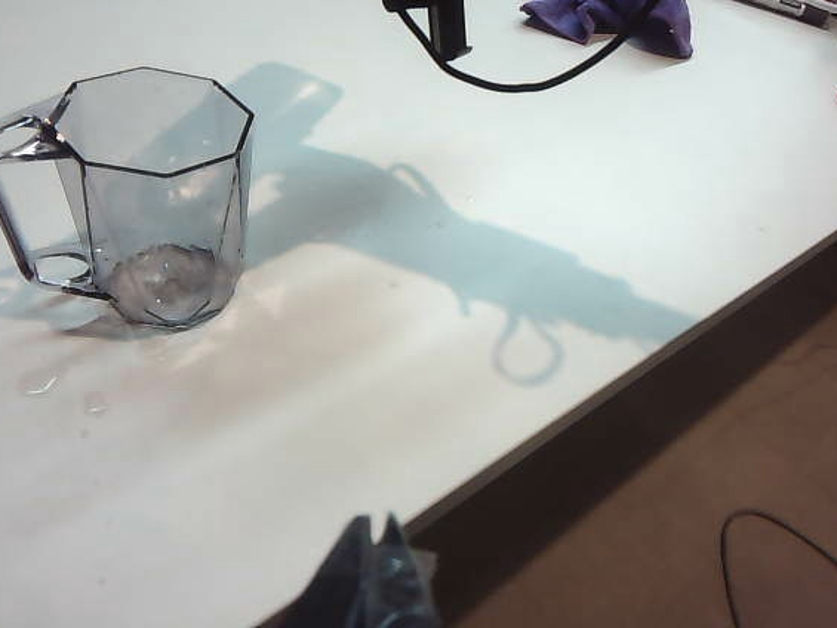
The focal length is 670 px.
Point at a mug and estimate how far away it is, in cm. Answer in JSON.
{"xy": [147, 145], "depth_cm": 32.5}
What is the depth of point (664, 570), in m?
1.057
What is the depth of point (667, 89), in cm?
64.3
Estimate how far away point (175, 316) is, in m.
0.332
